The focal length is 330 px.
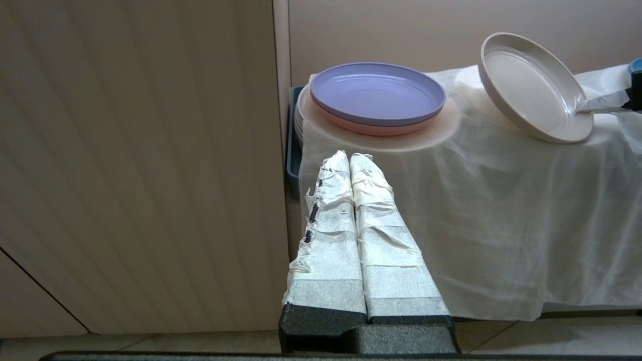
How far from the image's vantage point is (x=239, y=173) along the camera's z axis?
15.10 inches

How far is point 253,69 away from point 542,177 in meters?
0.413

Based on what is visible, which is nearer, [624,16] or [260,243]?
[260,243]

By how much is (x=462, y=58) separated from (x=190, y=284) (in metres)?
0.694

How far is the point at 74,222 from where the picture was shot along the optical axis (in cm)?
44.1

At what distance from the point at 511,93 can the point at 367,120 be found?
25.0 cm

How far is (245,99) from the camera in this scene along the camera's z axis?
1.048 ft

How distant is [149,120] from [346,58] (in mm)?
476

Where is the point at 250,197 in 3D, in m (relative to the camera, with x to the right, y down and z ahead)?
(-0.091, 0.017, 0.411)

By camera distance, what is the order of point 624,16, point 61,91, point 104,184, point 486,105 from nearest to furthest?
point 61,91 → point 104,184 → point 486,105 → point 624,16

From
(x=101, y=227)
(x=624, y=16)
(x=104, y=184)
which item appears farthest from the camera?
(x=624, y=16)

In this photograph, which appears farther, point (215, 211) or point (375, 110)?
point (375, 110)

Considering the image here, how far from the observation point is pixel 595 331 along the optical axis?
752 mm

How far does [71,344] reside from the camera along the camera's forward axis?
2.268ft

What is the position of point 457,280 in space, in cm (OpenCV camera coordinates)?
(19.3, 13.8, 46.7)

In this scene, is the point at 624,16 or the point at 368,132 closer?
the point at 368,132

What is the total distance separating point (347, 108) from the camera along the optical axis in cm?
48.4

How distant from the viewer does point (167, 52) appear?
0.287 m

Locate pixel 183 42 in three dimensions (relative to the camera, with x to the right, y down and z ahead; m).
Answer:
(-0.119, -0.121, 0.282)

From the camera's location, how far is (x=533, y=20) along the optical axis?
25.80 inches

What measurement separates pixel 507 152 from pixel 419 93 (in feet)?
0.521

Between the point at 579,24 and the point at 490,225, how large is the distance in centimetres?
52.3

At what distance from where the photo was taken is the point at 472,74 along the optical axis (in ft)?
1.928
